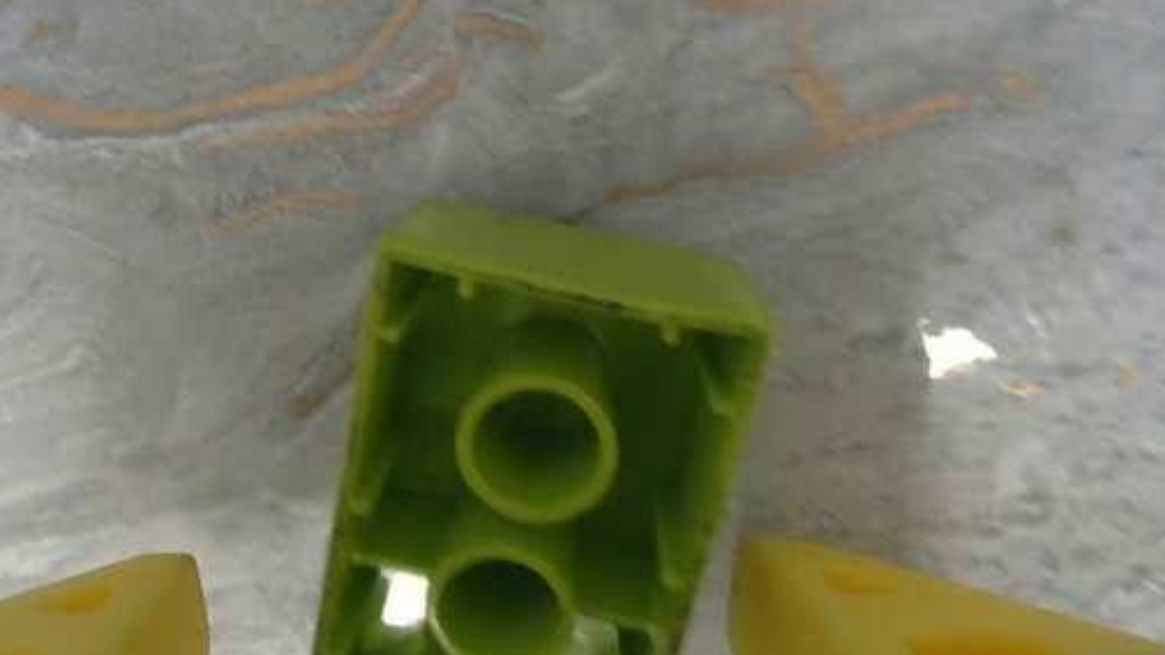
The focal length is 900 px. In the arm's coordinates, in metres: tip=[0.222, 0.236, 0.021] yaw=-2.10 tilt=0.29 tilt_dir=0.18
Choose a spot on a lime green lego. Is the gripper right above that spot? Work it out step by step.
Lime green lego: pixel (559, 374)
Going straight down, the gripper lands at: (467, 588)
Offset right in the image: about 0.010 m
Offset up in the image: about 0.029 m
Image right, in the arm's axes = (cos(yaw), sin(yaw)) = (cos(-2.10), sin(-2.10)) = (-0.505, -0.863)
Image up, in the arm's axes = (-sin(yaw), cos(yaw)) = (0.863, -0.505)
Move = offset right * image right + offset up * image up = 0.010 * (-0.505, -0.863) + 0.029 * (0.863, -0.505) = (0.020, -0.023) m
Goal = tip + move = (0.222, 0.236) + (0.020, -0.023) = (0.242, 0.213) m
Length of the move = sqrt(0.020^2 + (-0.023)^2) = 0.030 m
Lined up (within 0.02 m)? 0.030 >= 0.02, so no
